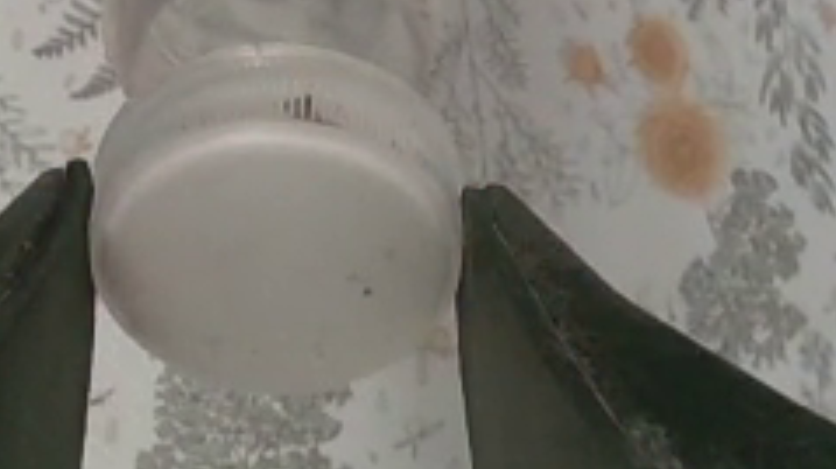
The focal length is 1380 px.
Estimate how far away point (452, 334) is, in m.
0.503
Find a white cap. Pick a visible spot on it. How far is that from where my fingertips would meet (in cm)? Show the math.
Where the fingertips would meet: pixel (281, 214), depth: about 14.9 cm
White cap: pixel (278, 190), depth: about 13.6 cm
Forward = object depth - fingertip depth = 13.6 - 14.9 = -1.3 cm
Right of the fingertips: about 0.0 cm
Down from the fingertips: about -0.4 cm
Distance = sqrt(forward^2 + right^2 + down^2) = sqrt((-1.3)^2 + 0.0^2 + (-0.4)^2) = 1.4 cm
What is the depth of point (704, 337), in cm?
54.0
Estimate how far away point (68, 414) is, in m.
0.126
